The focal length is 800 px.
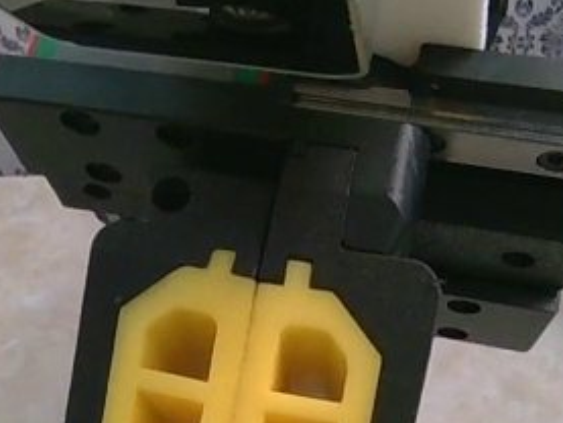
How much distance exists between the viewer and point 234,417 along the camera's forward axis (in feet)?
0.37

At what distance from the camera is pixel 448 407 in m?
0.40

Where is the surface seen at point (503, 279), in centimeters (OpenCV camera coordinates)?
(4.1, 1.3, 15.2)

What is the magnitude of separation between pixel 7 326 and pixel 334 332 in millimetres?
419

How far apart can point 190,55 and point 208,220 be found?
24mm

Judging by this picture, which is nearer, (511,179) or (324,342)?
(324,342)

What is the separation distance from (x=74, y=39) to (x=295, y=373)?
5.7 cm

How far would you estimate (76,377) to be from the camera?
11.7 cm

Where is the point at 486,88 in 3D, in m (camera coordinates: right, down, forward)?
(0.031, -0.018, 0.126)

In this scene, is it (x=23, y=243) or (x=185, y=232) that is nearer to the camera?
(x=185, y=232)

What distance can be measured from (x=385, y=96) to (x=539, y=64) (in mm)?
23

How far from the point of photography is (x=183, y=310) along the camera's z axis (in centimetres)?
11.7

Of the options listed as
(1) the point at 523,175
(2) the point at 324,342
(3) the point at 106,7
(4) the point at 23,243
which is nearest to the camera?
(3) the point at 106,7

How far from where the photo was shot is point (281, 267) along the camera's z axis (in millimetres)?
116

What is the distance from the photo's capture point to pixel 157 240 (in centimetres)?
12.0

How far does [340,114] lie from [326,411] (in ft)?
0.15

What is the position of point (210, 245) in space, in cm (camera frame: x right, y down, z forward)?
(-1.1, 0.5, 12.0)

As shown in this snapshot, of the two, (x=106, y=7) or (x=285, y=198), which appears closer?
(x=106, y=7)

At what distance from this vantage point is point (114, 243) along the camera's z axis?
0.12m

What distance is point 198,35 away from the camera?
0.335 ft

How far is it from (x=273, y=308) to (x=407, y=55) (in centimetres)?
4.7

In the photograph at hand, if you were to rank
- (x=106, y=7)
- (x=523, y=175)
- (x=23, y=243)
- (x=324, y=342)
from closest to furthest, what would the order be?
1. (x=106, y=7)
2. (x=324, y=342)
3. (x=523, y=175)
4. (x=23, y=243)

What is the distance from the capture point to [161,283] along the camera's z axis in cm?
11.8
